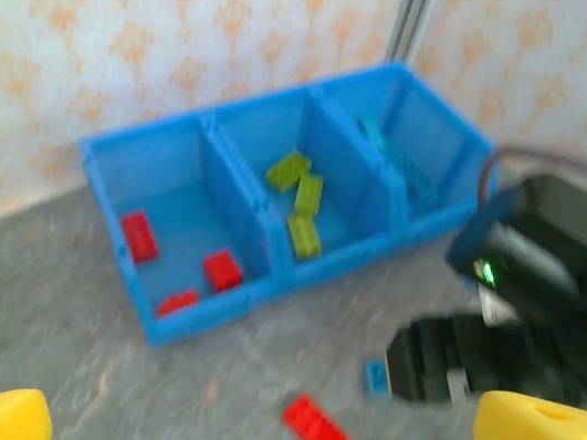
> How wide must the gripper open to fit around the yellow-green lego @ [284, 174]? Give it in cm.
4.1 centimeters
> What's the camera's distance to the green brick @ [301, 226]? Give it in cm.
56.4 centimeters
> Can you estimate how far the yellow-green lego @ [284, 174] is from the green brick @ [301, 226]? Give it in cm.
8.6 centimeters
